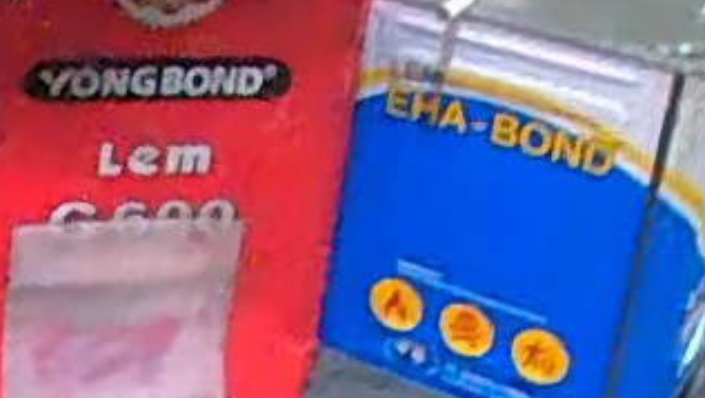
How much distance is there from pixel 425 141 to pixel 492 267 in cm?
8.9

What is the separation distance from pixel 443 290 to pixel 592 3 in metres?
0.20

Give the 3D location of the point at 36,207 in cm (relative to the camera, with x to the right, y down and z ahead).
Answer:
(-17.1, 0.5, 69.7)

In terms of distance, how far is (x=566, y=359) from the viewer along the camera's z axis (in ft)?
2.51

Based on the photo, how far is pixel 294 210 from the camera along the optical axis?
76.4cm

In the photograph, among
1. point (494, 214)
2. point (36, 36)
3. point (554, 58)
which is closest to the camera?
point (36, 36)

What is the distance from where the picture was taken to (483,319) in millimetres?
792

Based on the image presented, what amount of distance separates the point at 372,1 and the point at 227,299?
0.640 feet

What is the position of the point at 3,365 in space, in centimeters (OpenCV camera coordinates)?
(-19.8, 9.4, 72.5)

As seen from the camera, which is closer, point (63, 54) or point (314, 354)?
point (63, 54)

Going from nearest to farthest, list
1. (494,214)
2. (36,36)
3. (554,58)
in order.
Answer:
(36,36) < (554,58) < (494,214)

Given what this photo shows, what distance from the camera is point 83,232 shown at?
0.72 m

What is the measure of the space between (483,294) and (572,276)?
0.06 metres

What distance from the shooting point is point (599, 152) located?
0.71 metres

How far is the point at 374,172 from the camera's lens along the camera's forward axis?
0.79 m

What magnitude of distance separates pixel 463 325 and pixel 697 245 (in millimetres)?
148

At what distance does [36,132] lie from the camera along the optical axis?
2.207 feet

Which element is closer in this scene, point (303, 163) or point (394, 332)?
point (303, 163)

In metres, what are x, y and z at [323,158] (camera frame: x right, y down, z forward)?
(-0.017, -0.024, 0.767)

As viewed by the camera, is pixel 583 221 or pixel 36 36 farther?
pixel 583 221

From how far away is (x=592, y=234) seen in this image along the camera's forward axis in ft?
2.43

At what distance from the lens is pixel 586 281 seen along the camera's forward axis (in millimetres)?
753

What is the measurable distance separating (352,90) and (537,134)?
11.0 centimetres
